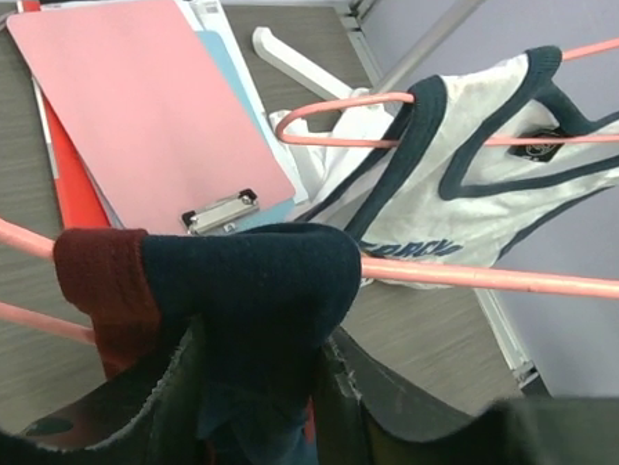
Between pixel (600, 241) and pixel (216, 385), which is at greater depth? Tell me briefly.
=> Pixel (600, 241), I'd say.
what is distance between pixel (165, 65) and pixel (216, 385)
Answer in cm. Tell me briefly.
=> 57.6 centimetres or so.
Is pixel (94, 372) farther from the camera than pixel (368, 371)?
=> yes
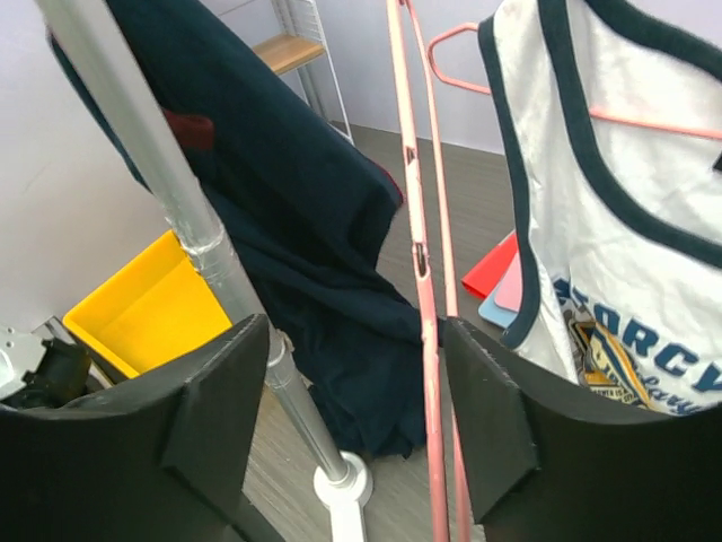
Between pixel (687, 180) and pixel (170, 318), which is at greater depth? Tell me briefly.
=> Pixel (170, 318), I'd say.
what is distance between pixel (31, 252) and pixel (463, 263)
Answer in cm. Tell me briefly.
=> 72.3 centimetres or so.
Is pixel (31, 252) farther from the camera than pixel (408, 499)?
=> yes
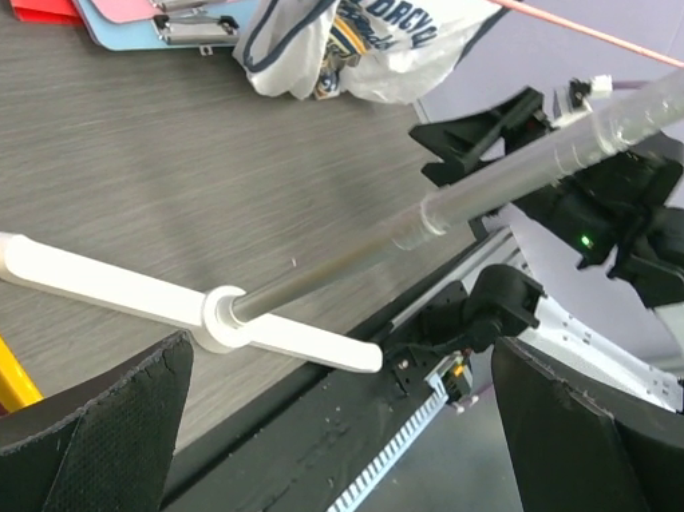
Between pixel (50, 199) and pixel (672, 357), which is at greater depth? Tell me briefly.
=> Pixel (672, 357), I'd say.
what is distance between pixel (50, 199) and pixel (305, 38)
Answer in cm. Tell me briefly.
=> 24.8 centimetres or so.
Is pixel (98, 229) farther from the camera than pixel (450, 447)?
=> no
